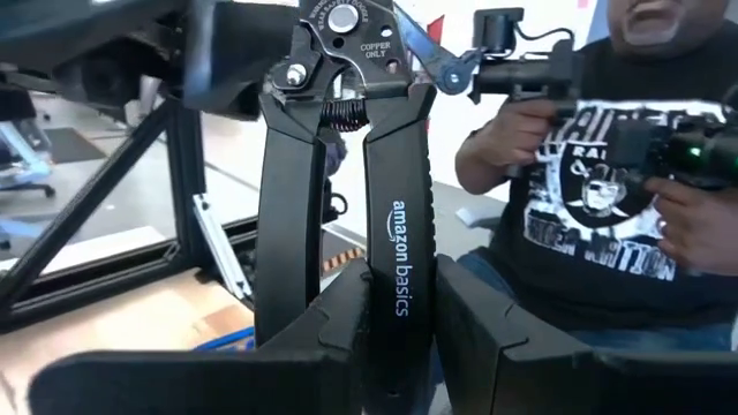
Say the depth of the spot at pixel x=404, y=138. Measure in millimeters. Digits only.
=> 103
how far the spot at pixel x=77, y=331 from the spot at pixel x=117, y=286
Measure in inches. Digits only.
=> 2.8
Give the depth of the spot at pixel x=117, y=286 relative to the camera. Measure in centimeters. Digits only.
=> 47.0
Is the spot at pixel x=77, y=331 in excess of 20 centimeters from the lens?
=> yep
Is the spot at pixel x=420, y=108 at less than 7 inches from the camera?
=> yep
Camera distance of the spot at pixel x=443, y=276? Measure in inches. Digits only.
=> 3.7
